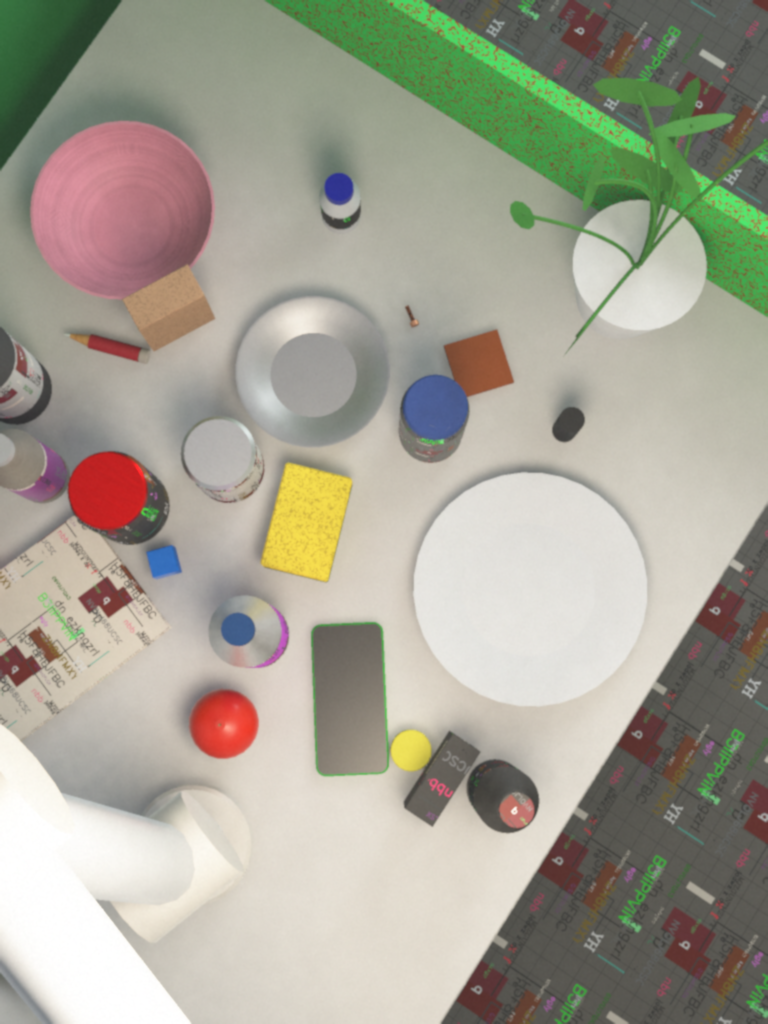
The image puts the marker near (112, 347) at a depth of one hundred forty-eight centimetres.
The distance separating the marker near (112, 347) and the cylinder near (411, 750) is roughly fifty-three centimetres.
The cylinder near (411, 750) is at a depth of one hundred forty-two centimetres.
